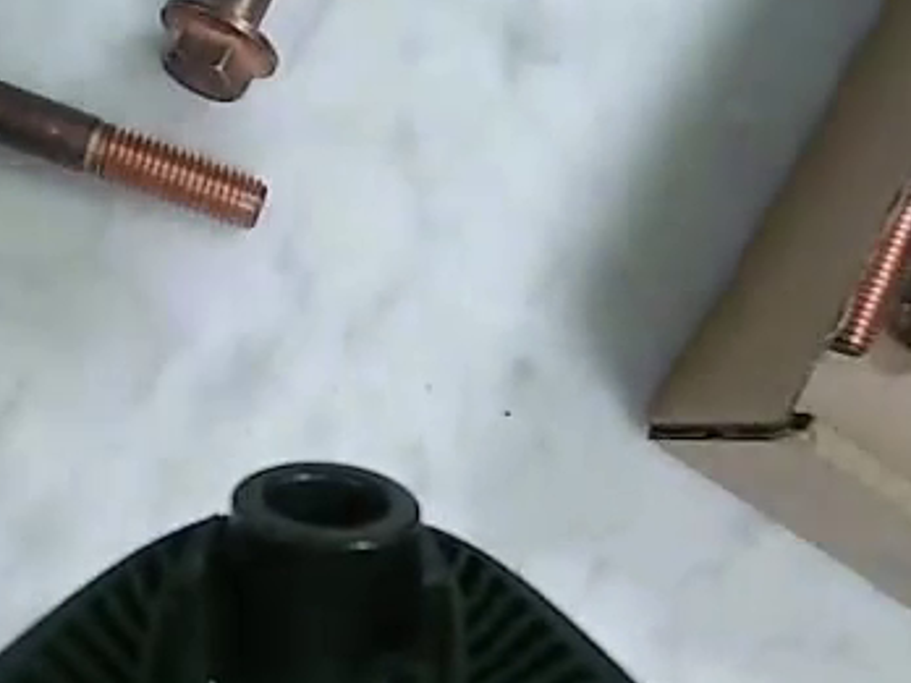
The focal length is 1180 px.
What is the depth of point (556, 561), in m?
0.202
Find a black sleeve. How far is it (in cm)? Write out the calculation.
Pixel: (307, 647)
Edges: (213, 656), (404, 656)
Size in the image = 404 - 213 = 191 px
Real size ≈ 2.0 cm
Depth = focal length × real size / size in the image = 1180 × 2.0 / 191 = 12.4 cm
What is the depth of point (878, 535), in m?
0.175
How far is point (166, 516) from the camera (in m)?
0.194
